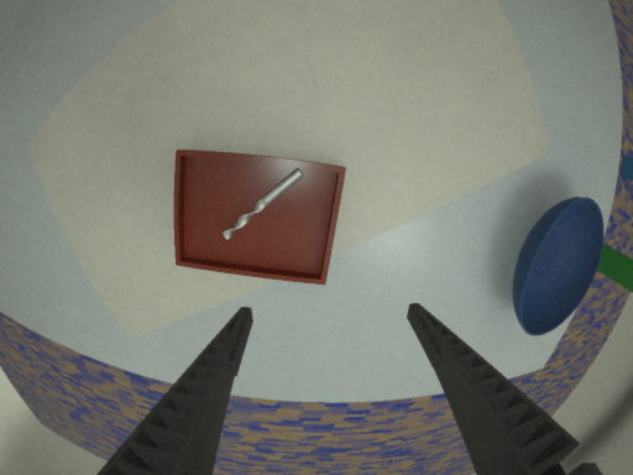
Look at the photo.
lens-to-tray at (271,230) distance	20.8 cm.
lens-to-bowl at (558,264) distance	24.3 cm.
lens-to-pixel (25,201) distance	18.0 cm.
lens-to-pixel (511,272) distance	24.5 cm.
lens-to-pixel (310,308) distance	24.0 cm.
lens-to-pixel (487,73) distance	17.3 cm.
